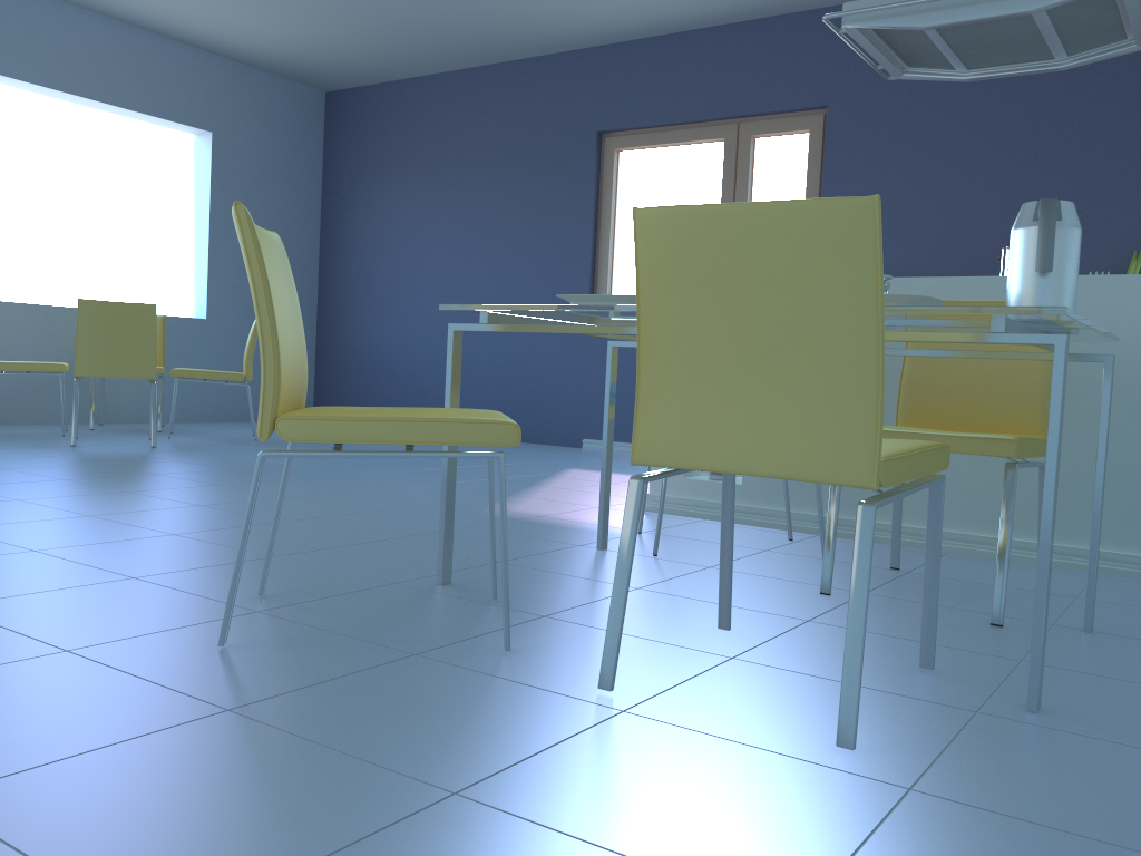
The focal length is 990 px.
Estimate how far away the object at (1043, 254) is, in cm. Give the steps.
Endpoints: (1043, 198), (1043, 306)
Physical size: about 19.5 cm
Size in the image = 306 - 198 = 108 px
Distance = focal length * physical size / size in the image = 990 * 19.5 / 108 = 178.8 cm
